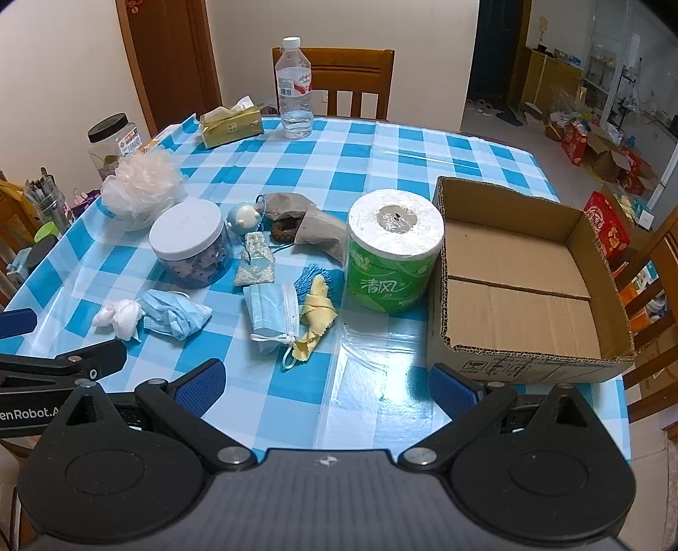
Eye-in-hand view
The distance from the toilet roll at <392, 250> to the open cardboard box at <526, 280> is 217 millimetres.
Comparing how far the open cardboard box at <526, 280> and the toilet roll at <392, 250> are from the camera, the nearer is the toilet roll.
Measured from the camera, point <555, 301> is 333 millimetres away.
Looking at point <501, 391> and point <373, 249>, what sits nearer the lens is point <501, 391>.
